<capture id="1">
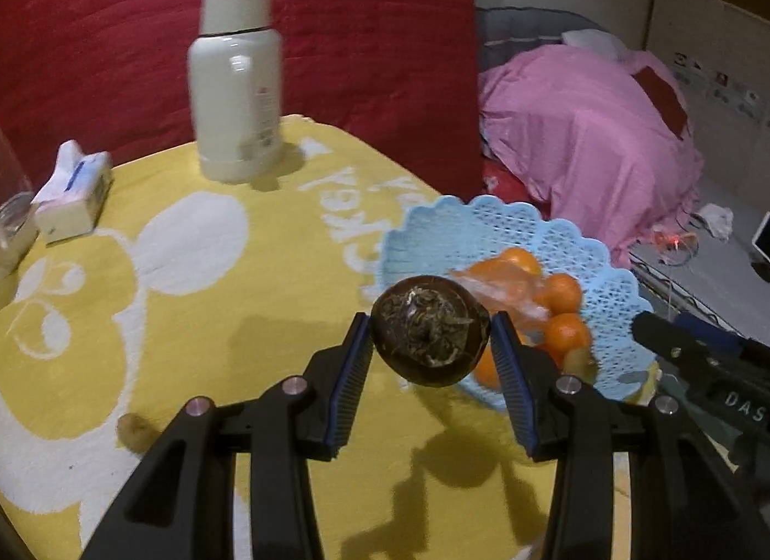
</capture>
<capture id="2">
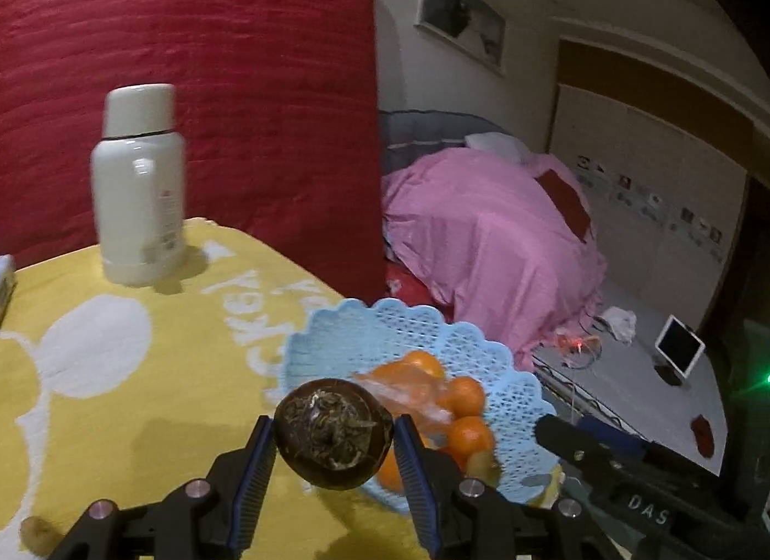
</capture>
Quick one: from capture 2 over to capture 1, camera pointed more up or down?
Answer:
down
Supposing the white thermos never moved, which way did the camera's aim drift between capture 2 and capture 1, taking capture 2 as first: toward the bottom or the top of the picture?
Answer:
the bottom
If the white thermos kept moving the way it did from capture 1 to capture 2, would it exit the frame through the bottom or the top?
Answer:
the bottom
